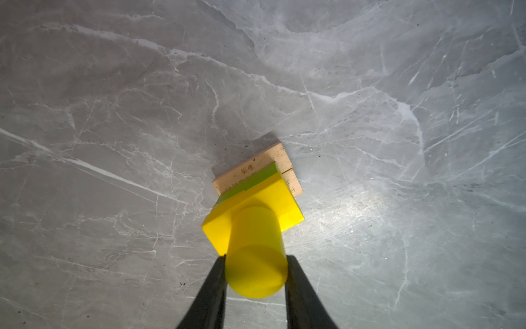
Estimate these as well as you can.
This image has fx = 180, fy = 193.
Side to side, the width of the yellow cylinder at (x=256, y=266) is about 1.0 inches.
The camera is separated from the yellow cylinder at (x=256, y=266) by 3.2 inches.
